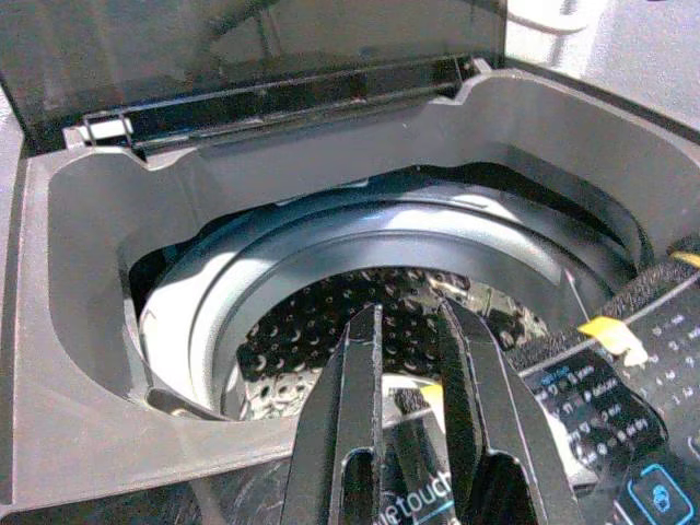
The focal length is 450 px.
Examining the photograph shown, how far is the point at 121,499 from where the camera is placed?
0.448 feet

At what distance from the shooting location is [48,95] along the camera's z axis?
11.99 inches

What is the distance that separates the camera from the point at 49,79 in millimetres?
301

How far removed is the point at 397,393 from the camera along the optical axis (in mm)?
147

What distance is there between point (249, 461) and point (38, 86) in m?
0.30

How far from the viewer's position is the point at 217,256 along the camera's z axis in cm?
42.3

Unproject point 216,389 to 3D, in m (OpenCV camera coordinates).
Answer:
(-0.121, 0.110, 0.380)

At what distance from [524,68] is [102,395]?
447 millimetres

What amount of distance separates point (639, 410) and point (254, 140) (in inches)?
12.62

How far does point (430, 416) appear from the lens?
0.456ft

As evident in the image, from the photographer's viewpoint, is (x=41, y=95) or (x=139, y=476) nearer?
(x=139, y=476)

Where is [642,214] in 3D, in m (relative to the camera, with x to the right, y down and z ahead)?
(0.216, -0.035, 0.339)

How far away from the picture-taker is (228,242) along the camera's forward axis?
1.430 ft

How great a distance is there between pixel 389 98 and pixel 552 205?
7.92 inches

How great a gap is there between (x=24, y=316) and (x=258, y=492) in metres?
0.14

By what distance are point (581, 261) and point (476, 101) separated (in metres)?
0.19

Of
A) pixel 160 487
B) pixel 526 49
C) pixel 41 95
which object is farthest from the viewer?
pixel 526 49

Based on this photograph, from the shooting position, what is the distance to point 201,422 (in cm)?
16.3

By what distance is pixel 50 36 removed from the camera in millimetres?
292

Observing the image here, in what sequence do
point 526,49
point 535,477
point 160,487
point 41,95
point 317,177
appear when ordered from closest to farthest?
point 535,477 → point 160,487 → point 41,95 → point 317,177 → point 526,49

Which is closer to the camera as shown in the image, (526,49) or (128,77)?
(128,77)

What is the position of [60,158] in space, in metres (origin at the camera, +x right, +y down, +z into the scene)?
(-0.197, -0.068, 0.295)

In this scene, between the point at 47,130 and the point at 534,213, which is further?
the point at 534,213
